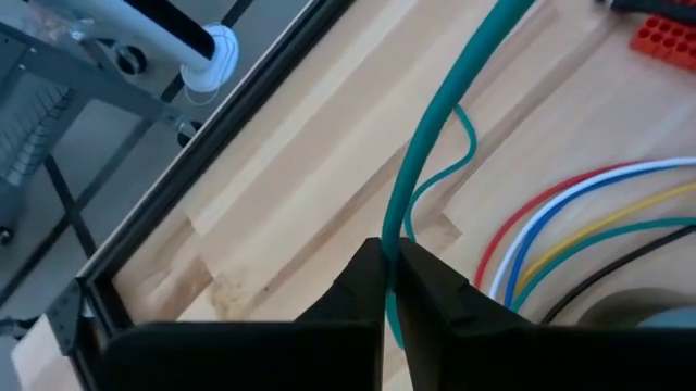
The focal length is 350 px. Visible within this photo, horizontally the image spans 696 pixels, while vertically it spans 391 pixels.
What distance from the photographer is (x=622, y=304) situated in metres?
0.231

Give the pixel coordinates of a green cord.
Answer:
(446, 92)

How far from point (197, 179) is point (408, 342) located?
1.142 ft

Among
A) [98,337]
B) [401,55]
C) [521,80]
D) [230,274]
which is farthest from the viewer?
[98,337]

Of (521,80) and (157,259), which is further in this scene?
(157,259)

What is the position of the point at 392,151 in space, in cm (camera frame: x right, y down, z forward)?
(3.5, -4.1, 30.5)

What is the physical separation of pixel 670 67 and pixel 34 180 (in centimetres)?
241.1

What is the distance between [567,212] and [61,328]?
0.510 metres

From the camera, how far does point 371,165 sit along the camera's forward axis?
0.310 m

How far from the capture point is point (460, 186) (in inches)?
11.03

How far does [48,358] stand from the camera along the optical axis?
0.406 metres

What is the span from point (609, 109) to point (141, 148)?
1698mm

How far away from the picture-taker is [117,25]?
3.756ft

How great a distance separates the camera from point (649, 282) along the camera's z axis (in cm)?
22.8

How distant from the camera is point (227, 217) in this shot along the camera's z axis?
35.7cm

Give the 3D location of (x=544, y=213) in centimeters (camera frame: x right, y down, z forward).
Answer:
(14.0, 1.0, 25.3)

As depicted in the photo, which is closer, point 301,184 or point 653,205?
point 653,205

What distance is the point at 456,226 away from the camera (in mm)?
277
